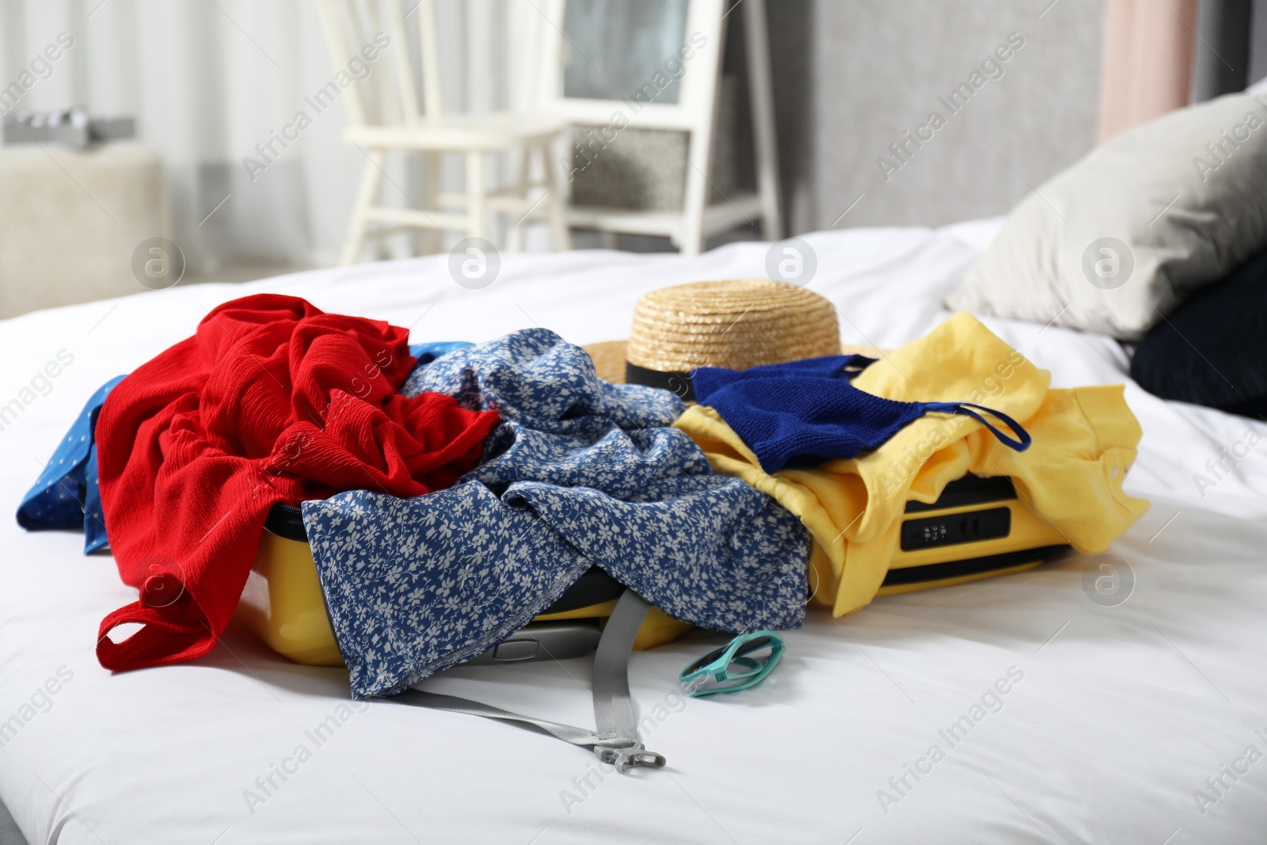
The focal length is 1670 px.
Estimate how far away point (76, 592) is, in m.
1.330
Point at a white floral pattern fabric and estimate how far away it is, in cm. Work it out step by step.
Pixel: (546, 519)
Edge pixels: (314, 557), (774, 500)
Apparent size = sqrt((774 - 314)^2 + (557 - 500)^2) = 464 px
Physical size ≈ 35.5 cm
Distance = focal length * physical size / apparent size = 1670 * 35.5 / 464 = 127.8 cm
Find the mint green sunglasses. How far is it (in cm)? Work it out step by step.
Pixel: (728, 664)
Edge pixels: (684, 687), (782, 644)
Apparent size = sqrt((782 - 684)^2 + (687 - 644)^2) = 107 px
Physical size ≈ 7.9 cm
Distance = focal length * physical size / apparent size = 1670 * 7.9 / 107 = 123.3 cm
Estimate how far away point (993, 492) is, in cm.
138.7
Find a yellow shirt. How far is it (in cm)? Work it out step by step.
Pixel: (948, 454)
Edge pixels: (720, 473), (1138, 424)
Apparent size = sqrt((1138 - 720)^2 + (473 - 424)^2) = 421 px
Physical size ≈ 35.0 cm
Distance = focal length * physical size / apparent size = 1670 * 35.0 / 421 = 138.8 cm
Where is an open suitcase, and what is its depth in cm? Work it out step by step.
Pixel: (580, 614)
Edge pixels: (237, 614), (1061, 538)
Apparent size = sqrt((1061 - 237)^2 + (614 - 538)^2) = 827 px
Physical size ≈ 63.7 cm
Distance = focal length * physical size / apparent size = 1670 * 63.7 / 827 = 128.6 cm
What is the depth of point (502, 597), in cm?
122.9
